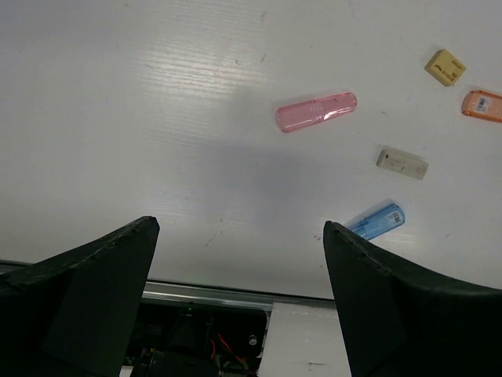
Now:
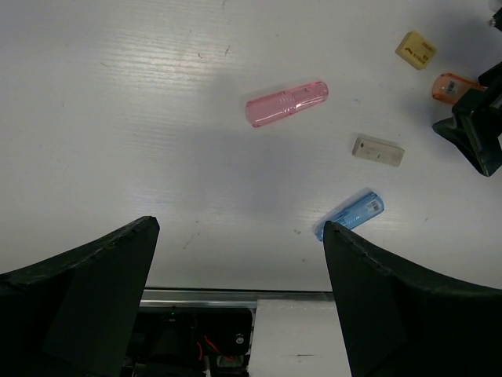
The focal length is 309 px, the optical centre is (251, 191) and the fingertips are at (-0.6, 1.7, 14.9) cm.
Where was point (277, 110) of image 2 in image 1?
[306, 118]
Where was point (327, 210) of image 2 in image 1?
[348, 219]
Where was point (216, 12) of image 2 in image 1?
[255, 22]
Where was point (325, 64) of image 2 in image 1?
[356, 77]
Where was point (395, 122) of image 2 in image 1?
[421, 137]
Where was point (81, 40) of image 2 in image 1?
[130, 42]
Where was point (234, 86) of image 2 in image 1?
[267, 93]
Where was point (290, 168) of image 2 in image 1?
[314, 175]
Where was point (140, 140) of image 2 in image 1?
[174, 138]
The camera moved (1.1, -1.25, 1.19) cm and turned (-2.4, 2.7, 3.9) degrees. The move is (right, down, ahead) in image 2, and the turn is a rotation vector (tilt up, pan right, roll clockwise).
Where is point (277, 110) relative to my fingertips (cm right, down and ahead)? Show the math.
Match in image 1: (306, 118)
Lens distortion: small
Without the rotation = (306, 118) rotated by (2.4, -2.7, -3.9) degrees = (286, 102)
Parallax in x = 286 - 277 = 9 px, too small to triangulate
Depth by eye ~ 30.7 cm
Right of the camera = (x - centre x) * depth / focal length = (277 - 251) * 30.7 / 309 = 2.6 cm
Down from the camera = (y - centre y) * depth / focal length = (110 - 191) * 30.7 / 309 = -8.0 cm
Offset = (right, down, depth) - fingertips = (2.6, -8.0, 30.7) - (-0.6, 1.7, 14.9) = (3.2, -9.7, 15.8) cm
Would closing now pinch that exact spot? no
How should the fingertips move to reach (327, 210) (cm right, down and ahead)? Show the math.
Match in image 1: (348, 219)
Lens distortion: small, but the point shifts too little to triangulate reliably
Depth by eye ~ 36.1 cm
Right of the camera = (x - centre x) * depth / focal length = (327 - 251) * 36.1 / 309 = 8.9 cm
Down from the camera = (y - centre y) * depth / focal length = (210 - 191) * 36.1 / 309 = 2.2 cm
Offset = (right, down, depth) - fingertips = (8.9, 2.2, 36.1) - (-0.6, 1.7, 14.9) = (9.5, 0.5, 21.2) cm
Would closing now pinch that exact spot? no
